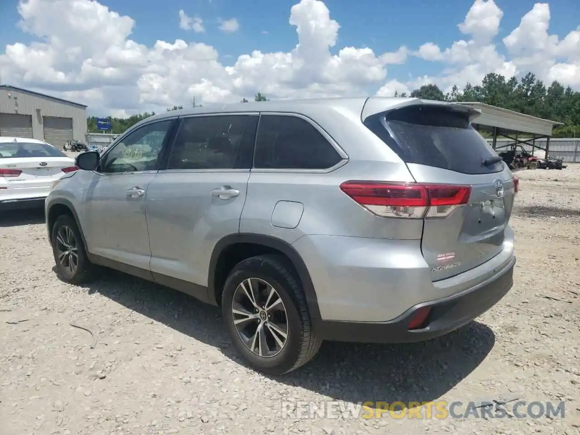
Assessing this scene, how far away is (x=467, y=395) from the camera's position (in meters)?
2.91

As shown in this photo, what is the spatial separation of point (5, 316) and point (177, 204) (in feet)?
7.14

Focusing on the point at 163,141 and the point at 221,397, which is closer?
the point at 221,397

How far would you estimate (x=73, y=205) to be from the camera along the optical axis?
470cm

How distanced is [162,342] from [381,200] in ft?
7.39

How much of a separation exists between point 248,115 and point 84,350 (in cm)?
225

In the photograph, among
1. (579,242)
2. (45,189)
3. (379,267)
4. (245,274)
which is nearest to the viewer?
(379,267)

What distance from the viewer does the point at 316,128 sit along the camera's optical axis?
2.91m

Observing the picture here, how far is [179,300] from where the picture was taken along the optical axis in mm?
4582

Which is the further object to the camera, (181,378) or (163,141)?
(163,141)

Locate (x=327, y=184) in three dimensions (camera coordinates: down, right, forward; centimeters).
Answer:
(-20, 23, 268)

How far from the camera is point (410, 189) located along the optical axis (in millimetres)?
2451

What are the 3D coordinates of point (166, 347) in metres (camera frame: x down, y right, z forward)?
(1.05, -0.99, 3.58)

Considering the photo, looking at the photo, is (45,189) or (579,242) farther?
(45,189)

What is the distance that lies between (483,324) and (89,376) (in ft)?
10.6

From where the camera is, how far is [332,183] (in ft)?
8.73

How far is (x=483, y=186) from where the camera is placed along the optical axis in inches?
110

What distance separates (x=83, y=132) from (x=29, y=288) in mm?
53305

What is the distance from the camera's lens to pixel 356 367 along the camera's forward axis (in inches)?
129

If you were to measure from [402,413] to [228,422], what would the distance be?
1071 mm

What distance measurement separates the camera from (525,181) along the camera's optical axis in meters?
19.9

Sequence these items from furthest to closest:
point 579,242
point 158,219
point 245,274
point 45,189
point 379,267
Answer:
point 45,189 → point 579,242 → point 158,219 → point 245,274 → point 379,267

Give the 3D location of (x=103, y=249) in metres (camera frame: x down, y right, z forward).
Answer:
(0.32, -1.84, 4.40)
